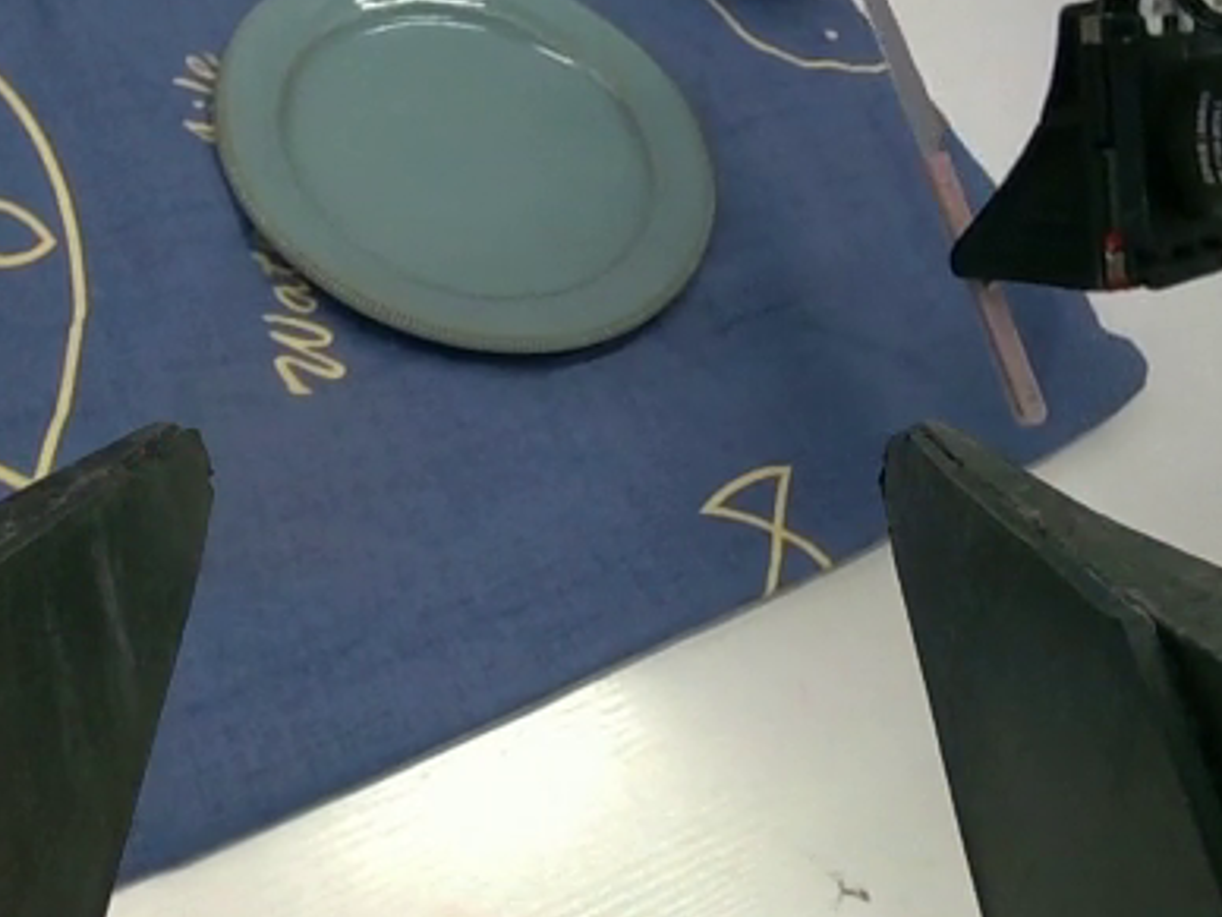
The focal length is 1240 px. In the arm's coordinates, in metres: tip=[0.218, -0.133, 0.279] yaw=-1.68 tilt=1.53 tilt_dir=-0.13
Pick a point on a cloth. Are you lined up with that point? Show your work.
Cloth: pixel (23, 269)
Spot straight below the gripper: (282, 882)
Error right in the picture ≈ -0.118 m
Error up in the picture ≈ 0.189 m
Picture right, in the arm's axes = (cos(yaw), sin(yaw)) = (cos(-1.68), sin(-1.68)) = (-0.109, -0.994)
Picture up, in the arm's axes = (-sin(yaw), cos(yaw)) = (0.994, -0.109)
Move = error right × picture right + error up × picture up = -0.118 × (-0.109, -0.994) + 0.189 × (0.994, -0.109) = (0.201, 0.097) m
Target = tip + move = (0.218, -0.133) + (0.201, 0.097) = (0.419, -0.036) m
Length of the move = √(0.201² + 0.097²) = 0.223 m
Lined up (within 0.02 m)? 0.223 ≥ 0.02, so no
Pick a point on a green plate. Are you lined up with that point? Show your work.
Green plate: pixel (448, 143)
Spot straight below the gripper: (282, 882)
Error right in the picture ≈ 0.029 m
Error up in the picture ≈ 0.294 m
Picture right, in the arm's axes = (cos(yaw), sin(yaw)) = (cos(-1.68), sin(-1.68)) = (-0.109, -0.994)
Picture up, in the arm's axes = (-sin(yaw), cos(yaw)) = (0.994, -0.109)
Move = error right × picture right + error up × picture up = 0.029 × (-0.109, -0.994) + 0.294 × (0.994, -0.109) = (0.289, -0.061) m
Target = tip + move = (0.218, -0.133) + (0.289, -0.061) = (0.507, -0.194) m
Length of the move = √(0.289² + (-0.061)²) = 0.295 m
Lined up (within 0.02 m)? 0.295 ≥ 0.02, so no
